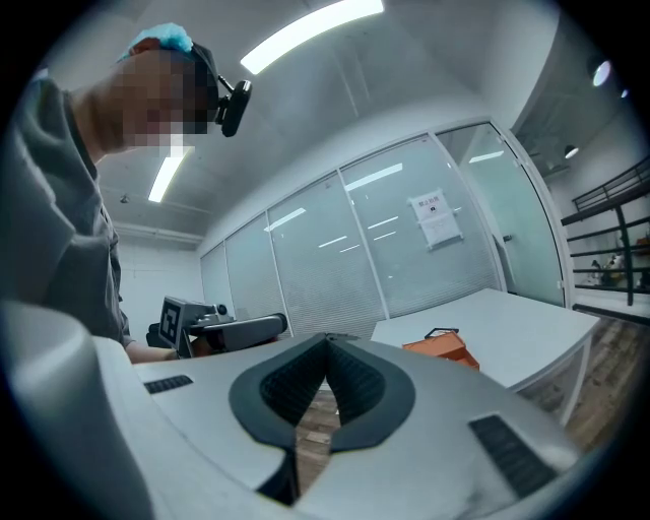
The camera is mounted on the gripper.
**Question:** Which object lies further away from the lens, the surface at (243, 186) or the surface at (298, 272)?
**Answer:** surface at (243, 186)

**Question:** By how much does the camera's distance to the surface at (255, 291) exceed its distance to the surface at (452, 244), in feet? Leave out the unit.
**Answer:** 2.9

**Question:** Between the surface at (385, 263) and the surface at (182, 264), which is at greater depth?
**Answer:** surface at (182, 264)

